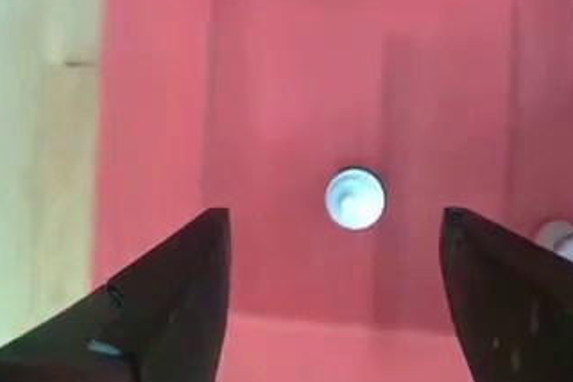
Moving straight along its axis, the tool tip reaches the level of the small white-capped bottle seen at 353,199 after 8.1 centimetres.
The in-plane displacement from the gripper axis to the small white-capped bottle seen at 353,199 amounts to 0.9 centimetres right and 3.1 centimetres down.
